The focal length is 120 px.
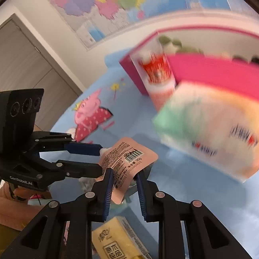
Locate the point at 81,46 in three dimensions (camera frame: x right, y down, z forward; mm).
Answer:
(-307, -552, 630)

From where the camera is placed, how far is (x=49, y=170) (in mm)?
94

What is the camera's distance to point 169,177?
0.425 ft

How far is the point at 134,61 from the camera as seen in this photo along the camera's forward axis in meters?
0.137

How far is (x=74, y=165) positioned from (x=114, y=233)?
8.3 cm

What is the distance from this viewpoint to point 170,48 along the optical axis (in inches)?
8.87

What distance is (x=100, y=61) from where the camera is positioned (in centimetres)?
65.4

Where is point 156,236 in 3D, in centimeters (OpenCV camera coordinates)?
(2.9, 10.7, 8.7)

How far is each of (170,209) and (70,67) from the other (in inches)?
56.27

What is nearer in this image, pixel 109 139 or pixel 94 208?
pixel 94 208

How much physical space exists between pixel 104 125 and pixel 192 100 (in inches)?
7.13

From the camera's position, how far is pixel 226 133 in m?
0.081

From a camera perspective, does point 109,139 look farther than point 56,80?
No

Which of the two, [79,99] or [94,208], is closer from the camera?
[94,208]

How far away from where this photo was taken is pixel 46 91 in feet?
3.564

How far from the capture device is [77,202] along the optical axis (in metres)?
0.063

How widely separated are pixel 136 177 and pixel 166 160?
0.057 meters
